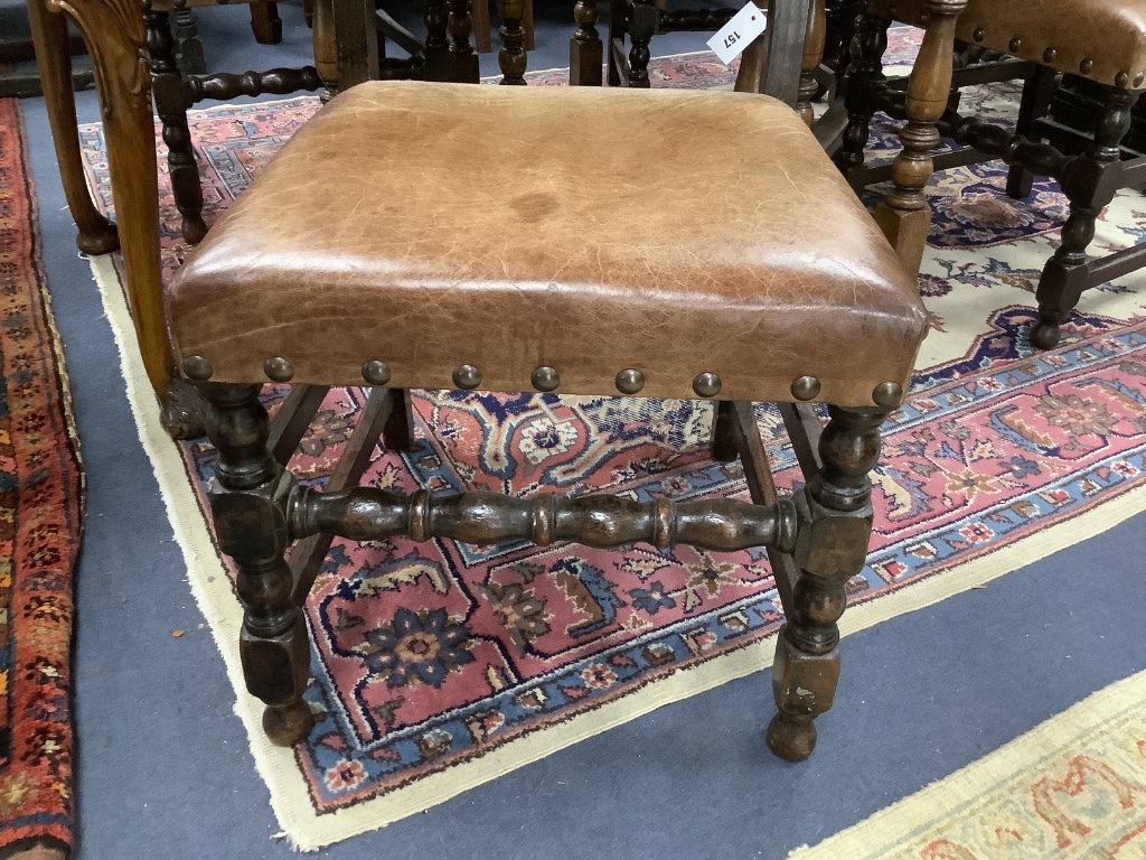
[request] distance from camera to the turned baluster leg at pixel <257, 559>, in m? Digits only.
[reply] 1.064
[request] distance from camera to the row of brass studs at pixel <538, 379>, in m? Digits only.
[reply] 0.959
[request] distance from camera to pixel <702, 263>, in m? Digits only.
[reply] 0.940
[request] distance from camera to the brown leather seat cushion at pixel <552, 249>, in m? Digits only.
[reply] 0.948
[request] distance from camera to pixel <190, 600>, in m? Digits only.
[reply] 1.337
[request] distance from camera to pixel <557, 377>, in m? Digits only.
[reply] 0.960
